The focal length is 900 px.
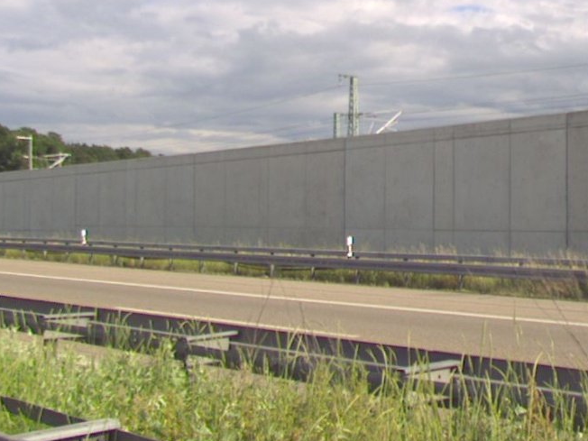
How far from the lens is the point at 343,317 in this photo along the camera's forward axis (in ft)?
50.3

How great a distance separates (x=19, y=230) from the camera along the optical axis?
53.9m

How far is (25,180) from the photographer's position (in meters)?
53.4

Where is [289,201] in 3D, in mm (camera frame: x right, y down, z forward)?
(-122, -771, 37364)

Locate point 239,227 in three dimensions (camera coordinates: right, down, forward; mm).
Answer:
(-2240, 284, 39808)

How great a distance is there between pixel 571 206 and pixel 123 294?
13921 millimetres

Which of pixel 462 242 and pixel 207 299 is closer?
pixel 207 299

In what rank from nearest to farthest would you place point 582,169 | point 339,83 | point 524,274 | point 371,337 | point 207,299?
point 371,337, point 207,299, point 524,274, point 582,169, point 339,83

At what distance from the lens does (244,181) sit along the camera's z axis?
39622 mm

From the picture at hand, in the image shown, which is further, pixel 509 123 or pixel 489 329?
pixel 509 123

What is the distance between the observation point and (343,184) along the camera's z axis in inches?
1373

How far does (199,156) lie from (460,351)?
32.2 meters

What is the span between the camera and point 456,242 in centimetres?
3062

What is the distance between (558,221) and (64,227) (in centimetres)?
3068

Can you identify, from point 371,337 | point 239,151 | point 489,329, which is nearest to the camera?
point 371,337

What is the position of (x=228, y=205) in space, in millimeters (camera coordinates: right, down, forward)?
(-2762, -675, 40442)

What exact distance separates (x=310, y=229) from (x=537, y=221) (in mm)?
10840

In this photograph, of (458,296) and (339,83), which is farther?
(339,83)

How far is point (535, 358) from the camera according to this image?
33.4ft

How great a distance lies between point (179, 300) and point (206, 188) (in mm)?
22156

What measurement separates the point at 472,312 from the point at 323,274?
12139mm

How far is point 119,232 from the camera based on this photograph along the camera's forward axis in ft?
153

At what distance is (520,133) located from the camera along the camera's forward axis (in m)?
28.6
